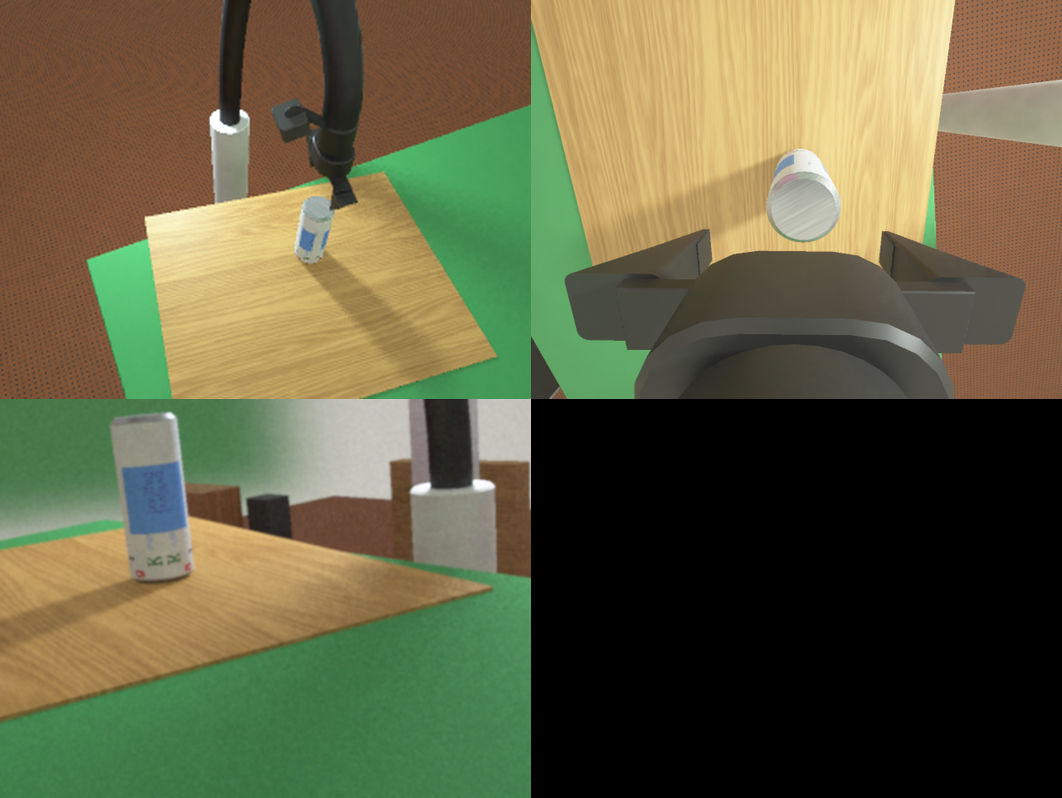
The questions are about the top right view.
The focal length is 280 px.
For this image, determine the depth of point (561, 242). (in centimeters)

35.0 cm

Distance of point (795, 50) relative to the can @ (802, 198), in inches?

7.0 in

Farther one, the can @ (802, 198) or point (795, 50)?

Point (795, 50)

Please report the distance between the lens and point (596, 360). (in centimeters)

40.4 cm

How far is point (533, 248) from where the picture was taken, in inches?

13.9 in

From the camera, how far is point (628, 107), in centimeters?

30.2 cm

